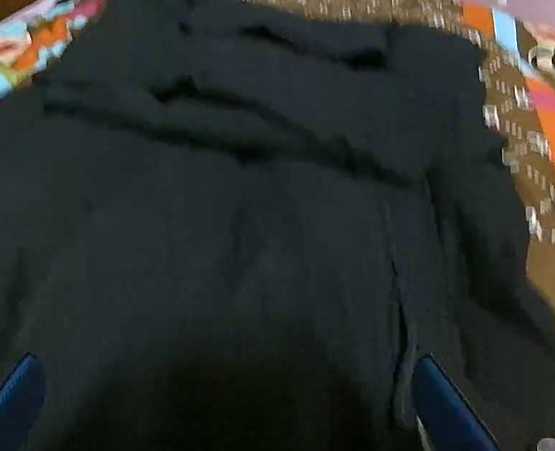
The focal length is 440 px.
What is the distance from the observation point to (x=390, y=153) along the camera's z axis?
34.7cm

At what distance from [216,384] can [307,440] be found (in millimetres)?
47

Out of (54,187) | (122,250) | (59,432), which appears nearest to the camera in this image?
(59,432)

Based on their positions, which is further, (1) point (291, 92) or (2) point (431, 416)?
(1) point (291, 92)

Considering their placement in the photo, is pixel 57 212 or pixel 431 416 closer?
pixel 431 416

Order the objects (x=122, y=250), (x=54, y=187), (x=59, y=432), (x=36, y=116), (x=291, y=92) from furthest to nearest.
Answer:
(x=291, y=92)
(x=36, y=116)
(x=54, y=187)
(x=122, y=250)
(x=59, y=432)

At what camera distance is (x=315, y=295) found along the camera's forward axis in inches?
8.65

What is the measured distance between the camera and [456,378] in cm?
9.4

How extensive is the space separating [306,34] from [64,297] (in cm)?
41.0

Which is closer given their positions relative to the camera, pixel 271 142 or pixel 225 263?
pixel 225 263

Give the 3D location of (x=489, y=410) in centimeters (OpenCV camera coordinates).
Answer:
(4.7, 3.9, 8.1)

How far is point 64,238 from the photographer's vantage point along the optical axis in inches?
8.29

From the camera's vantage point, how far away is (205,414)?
175mm

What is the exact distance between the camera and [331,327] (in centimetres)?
20.8

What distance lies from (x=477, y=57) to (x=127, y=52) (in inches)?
16.50

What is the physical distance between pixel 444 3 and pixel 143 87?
81.9cm

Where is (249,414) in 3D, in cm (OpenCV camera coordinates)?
(-1.1, 8.1, 17.8)

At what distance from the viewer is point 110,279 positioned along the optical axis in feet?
0.649

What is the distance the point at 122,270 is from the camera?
0.203 metres

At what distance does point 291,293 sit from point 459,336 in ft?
0.307

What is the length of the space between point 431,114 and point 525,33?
28.56 inches

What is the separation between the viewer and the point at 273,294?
215 mm

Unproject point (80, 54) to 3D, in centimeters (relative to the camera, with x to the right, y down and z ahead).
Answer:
(-22.3, -19.9, 44.3)
